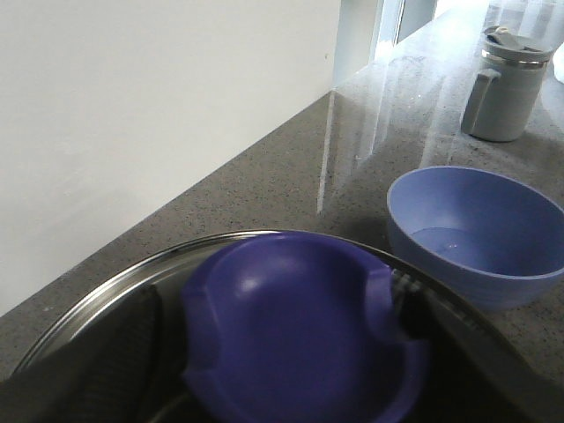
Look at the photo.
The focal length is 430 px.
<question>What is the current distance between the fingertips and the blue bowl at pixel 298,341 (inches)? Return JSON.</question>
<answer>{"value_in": 0.3}</answer>
